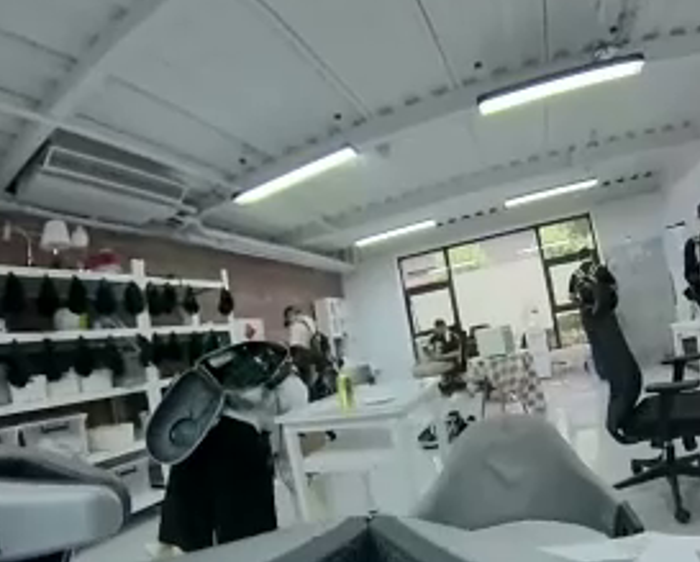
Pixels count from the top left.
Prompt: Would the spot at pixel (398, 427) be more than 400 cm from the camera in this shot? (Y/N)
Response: N

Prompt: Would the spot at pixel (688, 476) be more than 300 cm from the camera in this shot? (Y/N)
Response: N

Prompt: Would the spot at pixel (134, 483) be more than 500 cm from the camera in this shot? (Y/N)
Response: N

